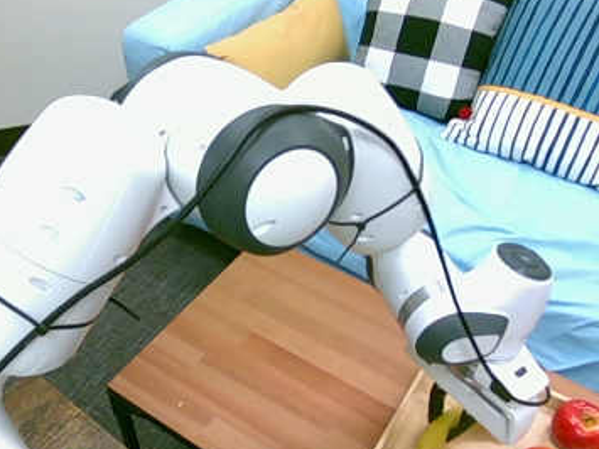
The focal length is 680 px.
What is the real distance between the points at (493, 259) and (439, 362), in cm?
13.4
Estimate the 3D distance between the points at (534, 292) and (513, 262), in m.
0.042
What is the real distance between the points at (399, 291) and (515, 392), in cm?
19.7
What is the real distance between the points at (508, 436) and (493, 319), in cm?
20.7
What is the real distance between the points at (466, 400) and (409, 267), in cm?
23.9
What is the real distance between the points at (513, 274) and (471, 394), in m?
0.222
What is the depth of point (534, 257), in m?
0.792
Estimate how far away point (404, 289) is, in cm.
81.0
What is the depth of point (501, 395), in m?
0.854
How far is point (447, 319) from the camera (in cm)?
76.0
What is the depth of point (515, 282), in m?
0.767
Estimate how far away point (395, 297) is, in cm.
82.0
